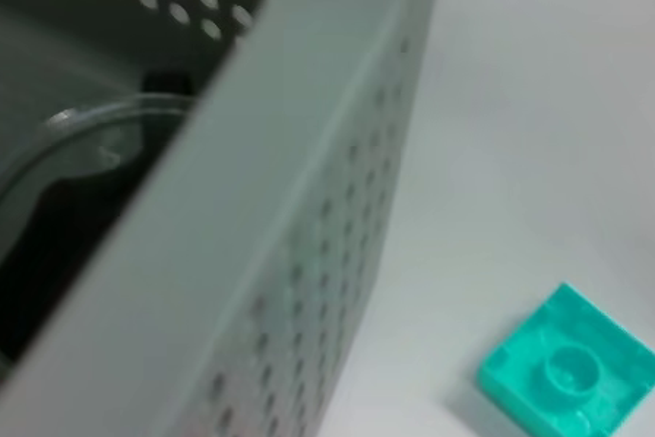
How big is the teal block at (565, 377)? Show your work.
True span ≈ 3.3 cm
Endpoints: (522, 426), (614, 324)
Apparent span = √((614 - 522)² + (426 - 324)²) = 137 px
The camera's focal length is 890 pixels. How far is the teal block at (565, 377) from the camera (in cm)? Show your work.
Distance from the camera = focal length × true span / apparent span = 890 × 3.3 / 137 = 21.4 cm
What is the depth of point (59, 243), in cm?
20.8
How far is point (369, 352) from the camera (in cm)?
22.1
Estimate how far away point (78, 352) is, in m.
0.054
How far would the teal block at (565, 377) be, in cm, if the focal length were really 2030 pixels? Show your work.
Distance from the camera = focal length × true span / apparent span = 2030 × 3.3 / 137 = 48.9 cm
